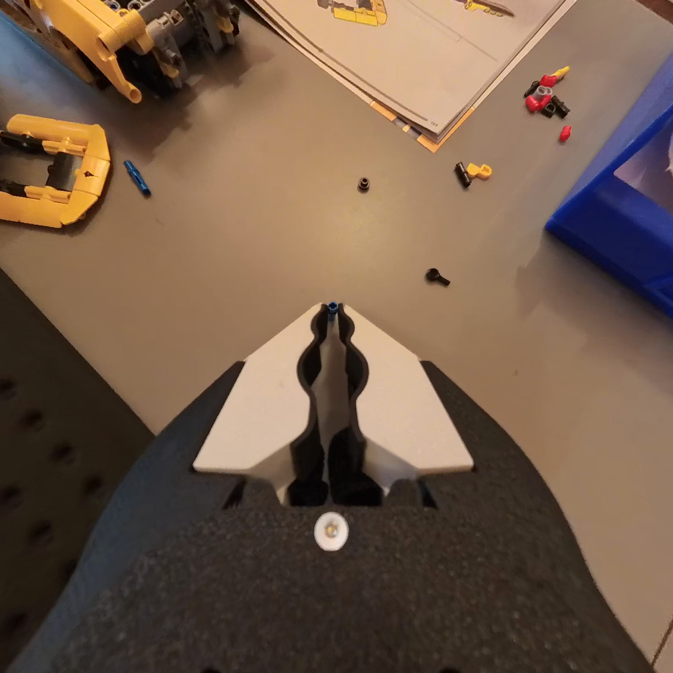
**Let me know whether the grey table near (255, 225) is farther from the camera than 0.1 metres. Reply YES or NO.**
YES

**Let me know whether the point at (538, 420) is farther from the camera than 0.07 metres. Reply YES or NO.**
YES

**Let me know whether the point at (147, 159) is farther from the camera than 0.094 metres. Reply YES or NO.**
YES

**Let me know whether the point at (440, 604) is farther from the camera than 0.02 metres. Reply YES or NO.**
YES

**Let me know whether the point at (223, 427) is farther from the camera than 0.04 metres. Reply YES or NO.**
YES

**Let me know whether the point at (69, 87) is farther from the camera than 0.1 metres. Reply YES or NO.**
YES

